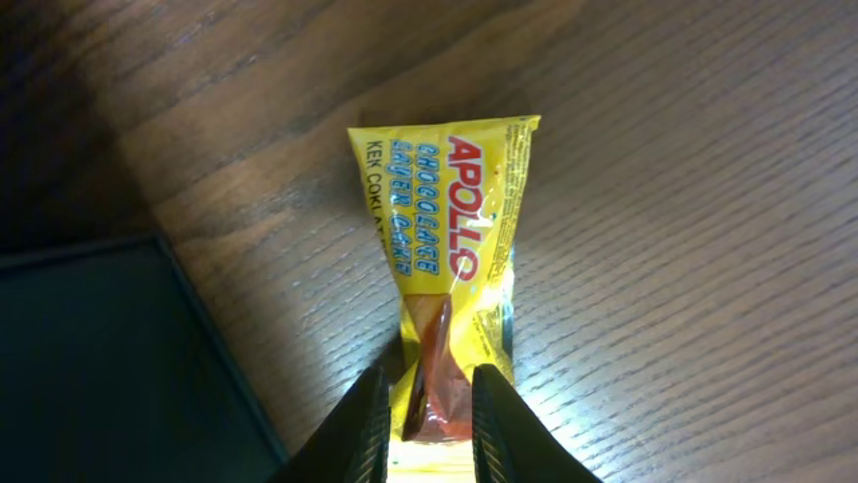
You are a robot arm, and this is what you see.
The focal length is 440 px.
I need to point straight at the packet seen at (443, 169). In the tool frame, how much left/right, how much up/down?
0.004m right and 0.042m up
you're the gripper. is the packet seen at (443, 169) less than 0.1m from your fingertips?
yes
